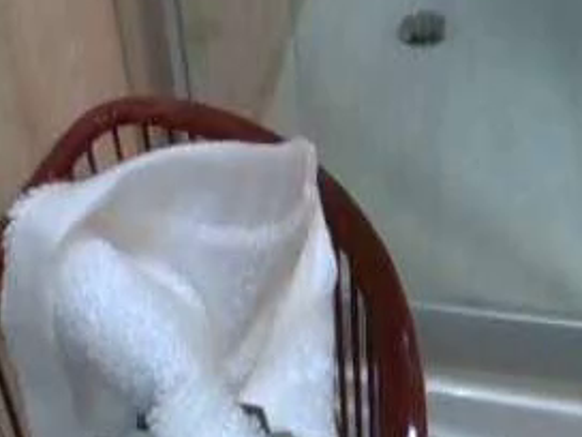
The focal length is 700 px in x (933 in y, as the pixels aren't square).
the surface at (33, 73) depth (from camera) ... 407 mm.
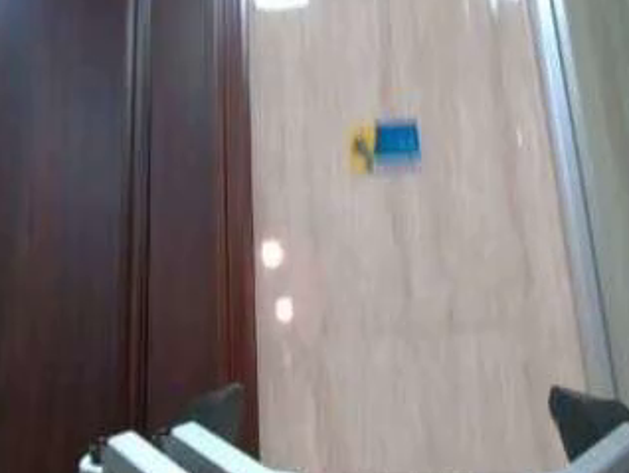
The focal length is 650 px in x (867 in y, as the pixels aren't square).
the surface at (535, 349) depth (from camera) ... 1018 mm.
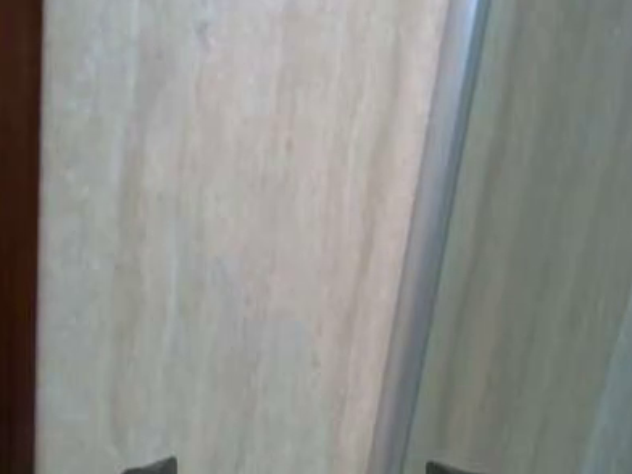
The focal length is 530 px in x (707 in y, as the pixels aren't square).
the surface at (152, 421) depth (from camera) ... 567 mm.
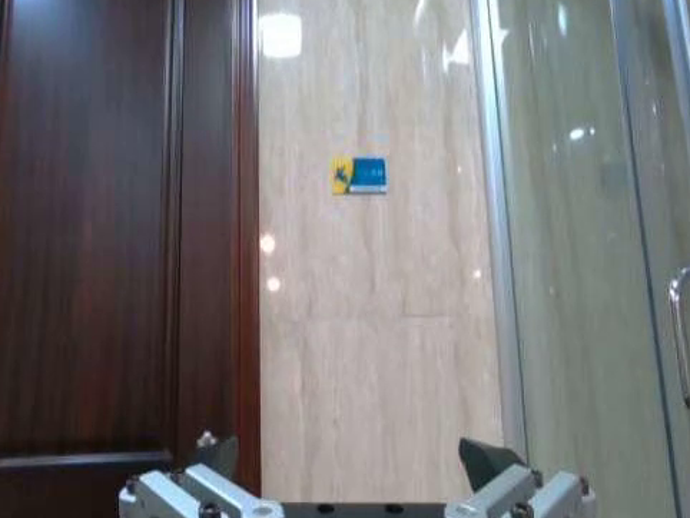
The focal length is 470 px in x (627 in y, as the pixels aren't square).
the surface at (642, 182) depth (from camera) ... 704 mm.
